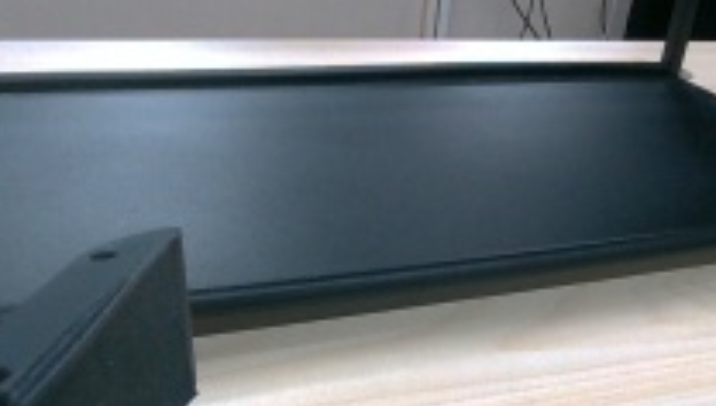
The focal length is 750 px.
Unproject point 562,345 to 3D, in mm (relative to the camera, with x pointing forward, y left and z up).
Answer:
(240, -68, -47)

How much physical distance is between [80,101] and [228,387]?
0.21 m

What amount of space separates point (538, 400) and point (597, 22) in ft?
5.38

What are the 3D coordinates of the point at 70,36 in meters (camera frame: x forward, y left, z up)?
(1.456, 0.532, 0.312)

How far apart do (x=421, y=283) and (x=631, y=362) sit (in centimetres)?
7.2

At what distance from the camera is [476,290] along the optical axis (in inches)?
10.35

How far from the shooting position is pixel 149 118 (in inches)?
14.14

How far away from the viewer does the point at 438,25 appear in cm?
158.3

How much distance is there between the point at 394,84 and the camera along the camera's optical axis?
42.4 centimetres

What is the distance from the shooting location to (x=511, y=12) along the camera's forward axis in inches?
63.99

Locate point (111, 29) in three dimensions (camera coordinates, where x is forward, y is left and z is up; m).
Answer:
(1.454, 0.456, 0.326)

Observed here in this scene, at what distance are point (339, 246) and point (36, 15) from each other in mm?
1334

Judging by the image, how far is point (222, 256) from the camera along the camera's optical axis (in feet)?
0.83

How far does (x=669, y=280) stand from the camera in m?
0.28

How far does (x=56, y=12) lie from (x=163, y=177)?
1254 mm

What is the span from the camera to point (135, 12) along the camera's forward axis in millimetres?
1449

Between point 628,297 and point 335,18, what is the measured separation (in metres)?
1.34

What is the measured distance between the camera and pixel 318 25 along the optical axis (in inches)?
60.57
